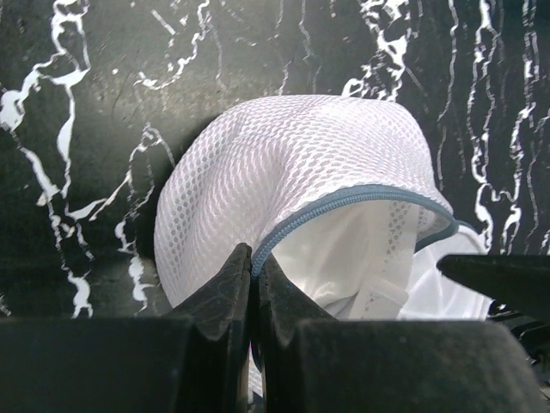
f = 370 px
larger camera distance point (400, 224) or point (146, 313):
Point (146, 313)
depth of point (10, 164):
8 inches
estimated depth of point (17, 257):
8 inches
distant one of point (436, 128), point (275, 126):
Point (436, 128)
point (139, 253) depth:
9 inches
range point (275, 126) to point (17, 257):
6 inches
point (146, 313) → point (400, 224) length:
6 inches
